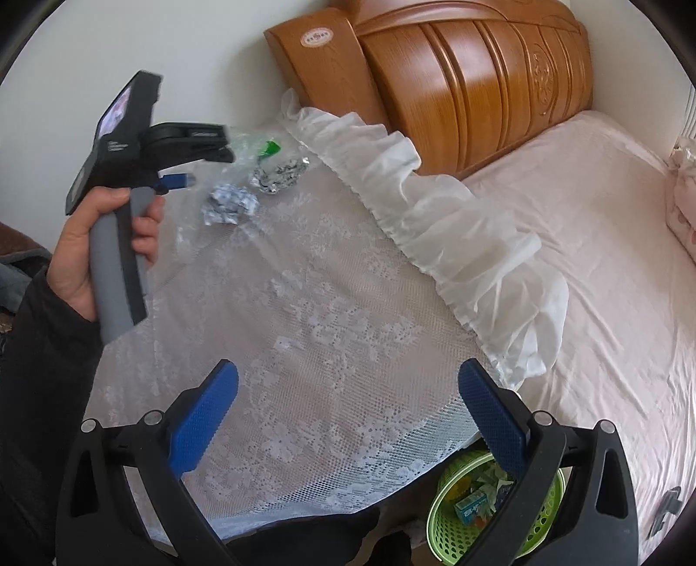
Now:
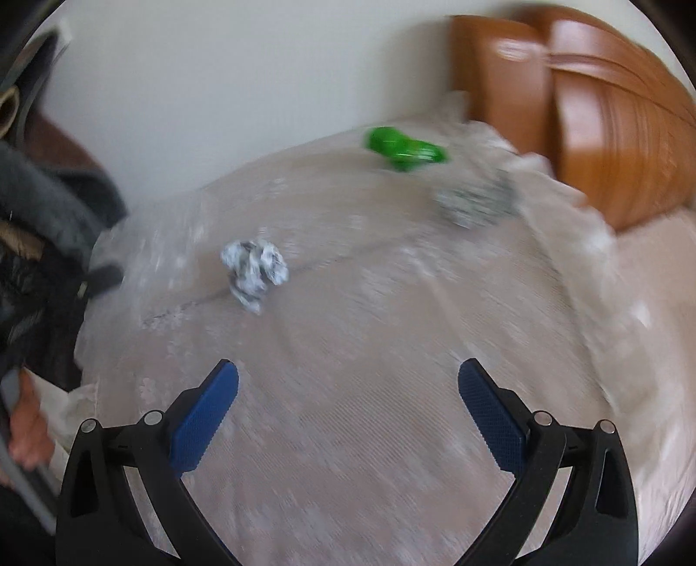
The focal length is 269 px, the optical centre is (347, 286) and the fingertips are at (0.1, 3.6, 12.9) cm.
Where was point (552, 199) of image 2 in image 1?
[357, 141]
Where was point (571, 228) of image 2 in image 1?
[370, 155]
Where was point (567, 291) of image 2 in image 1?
[365, 203]
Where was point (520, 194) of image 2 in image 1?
[327, 150]
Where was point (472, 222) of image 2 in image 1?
[279, 188]
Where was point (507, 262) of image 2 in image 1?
[312, 204]
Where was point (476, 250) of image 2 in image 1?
[287, 206]
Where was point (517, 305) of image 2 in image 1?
[322, 231]
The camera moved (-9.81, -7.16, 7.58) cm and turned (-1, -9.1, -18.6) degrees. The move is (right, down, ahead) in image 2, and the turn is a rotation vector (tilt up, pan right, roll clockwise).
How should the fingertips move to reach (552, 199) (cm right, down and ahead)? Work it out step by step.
In image 1: (357, 141)
Lens distortion: too large to triangulate
Estimated depth ≈ 20.2 cm
Right of the camera ≈ 20.7 cm
Down from the camera ≈ -8.8 cm
From the fingertips = (right, down, depth) - fingertips = (20.7, -8.8, 20.2) - (0.1, 3.6, 12.9) = (20.6, -12.4, 7.3) cm
Between the fingers? no
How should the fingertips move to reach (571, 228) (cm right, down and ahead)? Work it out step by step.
In image 1: (370, 155)
Lens distortion: too large to triangulate
Estimated depth ≈ 17.9 cm
Right of the camera ≈ 20.7 cm
Down from the camera ≈ -5.4 cm
From the fingertips = (right, down, depth) - fingertips = (20.7, -5.4, 17.9) - (0.1, 3.6, 12.9) = (20.6, -9.0, 5.0) cm
Between the fingers? no
